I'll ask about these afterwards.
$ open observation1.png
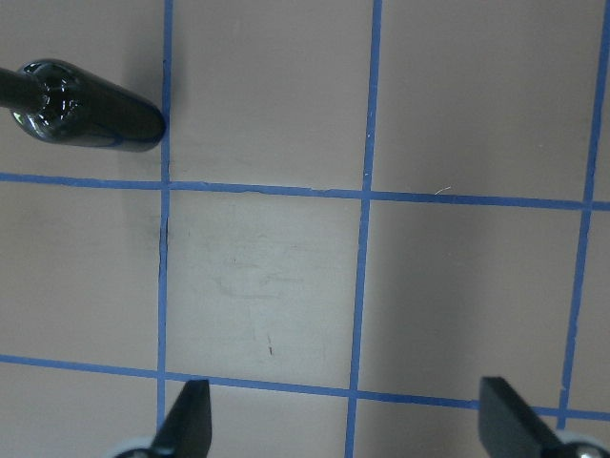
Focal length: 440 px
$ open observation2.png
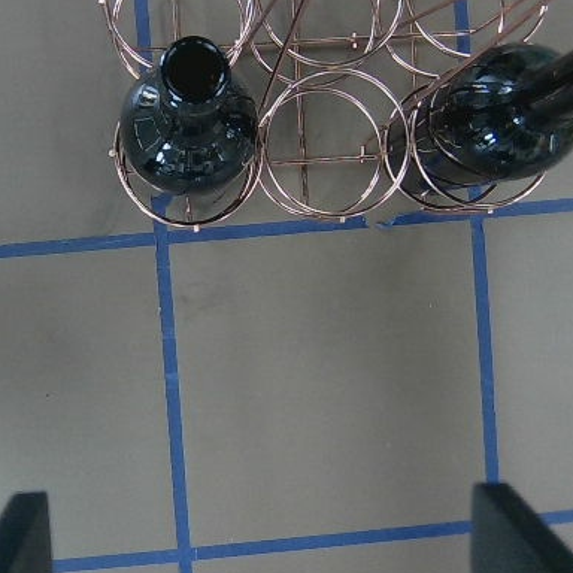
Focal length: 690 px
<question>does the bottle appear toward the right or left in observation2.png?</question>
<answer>left</answer>
